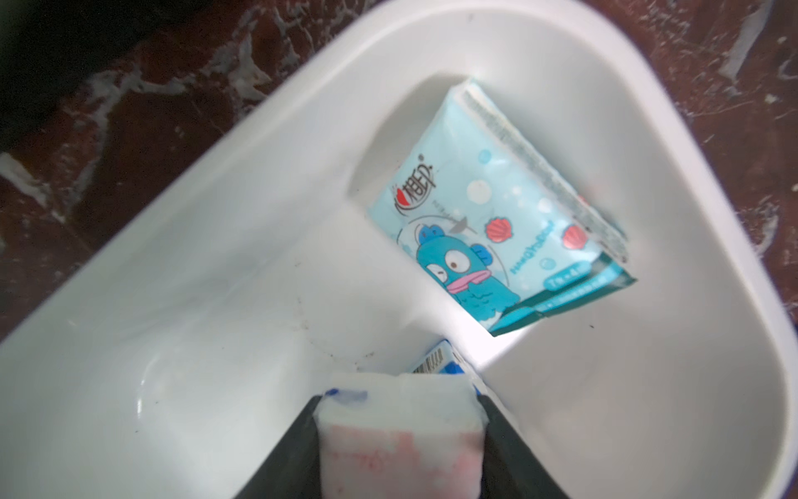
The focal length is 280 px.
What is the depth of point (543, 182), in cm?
8.1
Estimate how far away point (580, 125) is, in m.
0.076
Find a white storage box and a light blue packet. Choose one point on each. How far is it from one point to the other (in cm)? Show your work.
White storage box: pixel (250, 290), depth ≈ 13.3 cm
Light blue packet: pixel (478, 208), depth ≈ 8.4 cm
Offset across the image ≈ 9.9 cm
Depth offset = 13.3 - 8.4 = 4.9 cm
Total distance = sqrt(offset across the image^2 + depth offset^2) = sqrt(9.9^2 + 4.9^2) = 11.0 cm
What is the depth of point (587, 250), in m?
0.079
